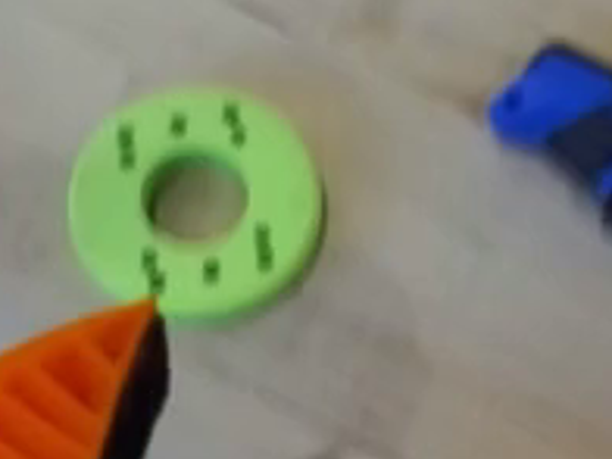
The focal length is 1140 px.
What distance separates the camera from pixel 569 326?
40.9 centimetres

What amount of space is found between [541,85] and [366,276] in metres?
0.093

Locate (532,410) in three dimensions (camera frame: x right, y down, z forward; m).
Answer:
(0.081, 0.065, 0.400)

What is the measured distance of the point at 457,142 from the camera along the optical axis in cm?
43.3

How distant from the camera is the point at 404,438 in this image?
399mm

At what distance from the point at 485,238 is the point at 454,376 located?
53mm

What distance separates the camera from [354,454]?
39.8cm

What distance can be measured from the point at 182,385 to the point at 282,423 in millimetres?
38

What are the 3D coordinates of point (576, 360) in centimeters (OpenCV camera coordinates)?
(9.8, 4.8, 40.5)

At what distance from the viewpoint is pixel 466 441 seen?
39.8 cm

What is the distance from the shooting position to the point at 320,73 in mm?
443

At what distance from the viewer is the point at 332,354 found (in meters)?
0.409

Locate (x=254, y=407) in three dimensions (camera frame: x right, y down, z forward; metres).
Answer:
(-0.018, 0.063, 0.404)

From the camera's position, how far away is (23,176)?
17.09 inches

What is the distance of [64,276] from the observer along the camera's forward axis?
421mm
